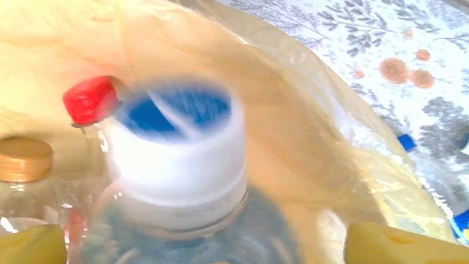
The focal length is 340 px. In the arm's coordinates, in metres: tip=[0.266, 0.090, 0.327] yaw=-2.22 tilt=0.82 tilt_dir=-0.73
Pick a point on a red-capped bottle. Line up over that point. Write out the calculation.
Red-capped bottle: pixel (93, 97)
Going straight down, the gripper lands at: (180, 244)
Offset right in the picture ≈ -0.055 m
Offset up in the picture ≈ 0.075 m
Picture right, in the arm's axes = (cos(yaw), sin(yaw)) = (cos(-2.22), sin(-2.22)) = (-0.605, -0.797)
Picture up, in the arm's axes = (-sin(yaw), cos(yaw)) = (0.797, -0.605)
Move = offset right * picture right + offset up * picture up = -0.055 * (-0.605, -0.797) + 0.075 * (0.797, -0.605) = (0.093, -0.002) m
Goal = tip + move = (0.266, 0.090) + (0.093, -0.002) = (0.359, 0.088) m
Distance to move = sqrt(0.093^2 + (-0.002)^2) = 0.093 m
Lined up already (within 0.02 m)? 0.093 >= 0.02, so no
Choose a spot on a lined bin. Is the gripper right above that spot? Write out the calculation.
Lined bin: pixel (11, 51)
Going straight down, the gripper lands at: (180, 244)
Offset right in the picture ≈ -0.086 m
Offset up in the picture ≈ 0.083 m
Picture right, in the arm's axes = (cos(yaw), sin(yaw)) = (cos(-2.22), sin(-2.22)) = (-0.605, -0.797)
Picture up, in the arm's axes = (-sin(yaw), cos(yaw)) = (0.797, -0.605)
Move = offset right * picture right + offset up * picture up = -0.086 * (-0.605, -0.797) + 0.083 * (0.797, -0.605) = (0.118, 0.018) m
Goal = tip + move = (0.266, 0.090) + (0.118, 0.018) = (0.384, 0.108) m
Distance to move = sqrt(0.118^2 + 0.018^2) = 0.119 m
Lined up (within 0.02 m)? 0.119 >= 0.02, so no
